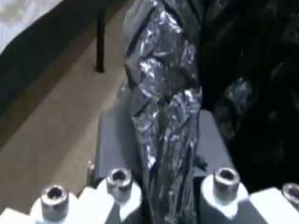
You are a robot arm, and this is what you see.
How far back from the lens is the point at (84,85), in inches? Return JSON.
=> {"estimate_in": 39.9}
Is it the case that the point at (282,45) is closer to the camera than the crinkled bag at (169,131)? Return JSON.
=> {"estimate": false}
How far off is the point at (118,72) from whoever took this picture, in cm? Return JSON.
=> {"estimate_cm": 108.1}
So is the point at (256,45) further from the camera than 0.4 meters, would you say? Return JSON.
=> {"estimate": false}
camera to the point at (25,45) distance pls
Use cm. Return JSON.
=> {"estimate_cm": 55.2}
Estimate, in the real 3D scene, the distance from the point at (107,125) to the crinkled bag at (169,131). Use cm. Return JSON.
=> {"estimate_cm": 2.8}
